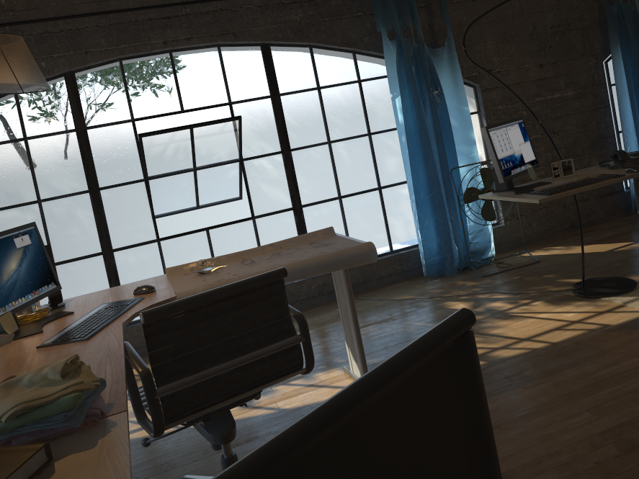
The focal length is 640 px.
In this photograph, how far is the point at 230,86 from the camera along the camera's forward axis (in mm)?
17888

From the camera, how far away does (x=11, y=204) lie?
1864cm

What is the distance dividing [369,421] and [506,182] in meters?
3.03

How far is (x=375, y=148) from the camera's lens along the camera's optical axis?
51.6ft

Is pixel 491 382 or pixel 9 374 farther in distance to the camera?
pixel 491 382

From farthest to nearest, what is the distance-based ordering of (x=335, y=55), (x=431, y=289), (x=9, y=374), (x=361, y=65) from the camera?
(x=335, y=55)
(x=361, y=65)
(x=431, y=289)
(x=9, y=374)

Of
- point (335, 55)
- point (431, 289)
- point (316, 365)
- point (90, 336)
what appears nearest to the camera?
point (90, 336)

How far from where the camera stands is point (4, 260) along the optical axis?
8.15 ft

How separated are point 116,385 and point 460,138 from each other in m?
3.73

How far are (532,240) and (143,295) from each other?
3.61m

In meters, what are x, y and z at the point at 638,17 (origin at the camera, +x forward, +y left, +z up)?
(5.21, -2.74, 1.89)

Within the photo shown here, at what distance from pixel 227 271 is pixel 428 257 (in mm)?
2314

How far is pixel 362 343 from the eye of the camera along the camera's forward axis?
3145 mm

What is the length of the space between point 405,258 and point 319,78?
1296 cm

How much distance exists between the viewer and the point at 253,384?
213 centimetres

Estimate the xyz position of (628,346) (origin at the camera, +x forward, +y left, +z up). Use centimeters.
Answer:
(304, -145, -50)

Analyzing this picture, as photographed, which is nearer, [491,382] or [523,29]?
[491,382]

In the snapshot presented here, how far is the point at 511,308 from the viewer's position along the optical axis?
3.88 m

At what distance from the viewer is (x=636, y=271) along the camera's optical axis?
408 cm

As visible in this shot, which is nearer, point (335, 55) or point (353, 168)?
point (353, 168)

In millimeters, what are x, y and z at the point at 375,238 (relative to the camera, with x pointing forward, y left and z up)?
(14701, -1295, 25)

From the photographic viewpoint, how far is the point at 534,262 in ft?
15.5

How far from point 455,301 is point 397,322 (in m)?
0.45
